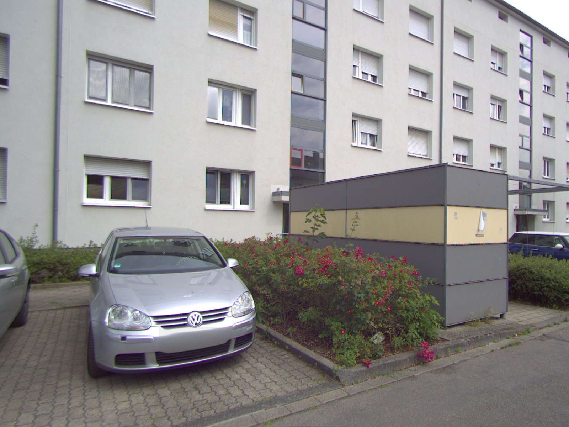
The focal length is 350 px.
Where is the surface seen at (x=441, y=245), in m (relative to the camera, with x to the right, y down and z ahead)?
(2.21, 0.43, 4.81)

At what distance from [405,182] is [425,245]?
0.99 m

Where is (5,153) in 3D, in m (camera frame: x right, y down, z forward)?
(-6.98, -1.45, 9.25)

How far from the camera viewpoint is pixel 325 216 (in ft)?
23.9

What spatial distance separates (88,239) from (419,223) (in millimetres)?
8166

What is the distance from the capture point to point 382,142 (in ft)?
50.9

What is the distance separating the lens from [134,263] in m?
5.48

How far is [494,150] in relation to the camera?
20.3 meters

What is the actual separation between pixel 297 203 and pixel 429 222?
3.73 meters

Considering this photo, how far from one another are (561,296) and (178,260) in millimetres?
6976

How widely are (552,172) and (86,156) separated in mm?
27675

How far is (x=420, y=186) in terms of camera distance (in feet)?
16.9

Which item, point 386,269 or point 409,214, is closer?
point 386,269

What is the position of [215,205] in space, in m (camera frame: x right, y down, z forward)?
(-2.34, -0.28, 12.13)

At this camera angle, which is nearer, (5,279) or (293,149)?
(5,279)

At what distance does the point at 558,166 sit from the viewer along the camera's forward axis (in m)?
23.7

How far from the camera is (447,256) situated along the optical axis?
16.0ft

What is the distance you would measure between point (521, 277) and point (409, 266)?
371 centimetres

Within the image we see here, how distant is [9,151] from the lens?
9278 mm

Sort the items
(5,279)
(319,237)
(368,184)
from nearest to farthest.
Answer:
(5,279) < (368,184) < (319,237)

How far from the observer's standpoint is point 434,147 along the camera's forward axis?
56.5ft

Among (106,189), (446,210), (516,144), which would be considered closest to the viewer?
(446,210)

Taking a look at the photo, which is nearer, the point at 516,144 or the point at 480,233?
the point at 480,233
